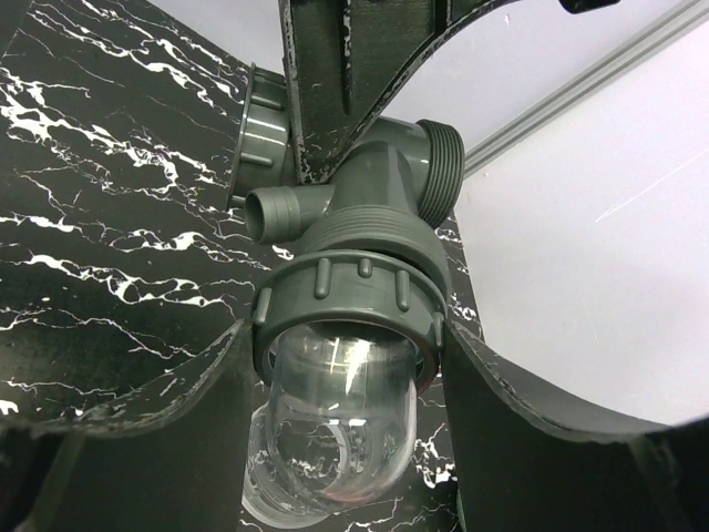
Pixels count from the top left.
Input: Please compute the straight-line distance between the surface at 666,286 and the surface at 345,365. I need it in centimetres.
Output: roughly 60.1 centimetres
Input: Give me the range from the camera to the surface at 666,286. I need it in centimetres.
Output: I'd estimate 56.7 centimetres.
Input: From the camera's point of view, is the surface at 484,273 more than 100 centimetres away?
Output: No.
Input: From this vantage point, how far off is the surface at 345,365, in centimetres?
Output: 12.7 centimetres, roughly.
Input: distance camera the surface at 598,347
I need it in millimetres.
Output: 610 millimetres or so.
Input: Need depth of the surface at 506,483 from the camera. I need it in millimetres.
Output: Roughly 75 millimetres.
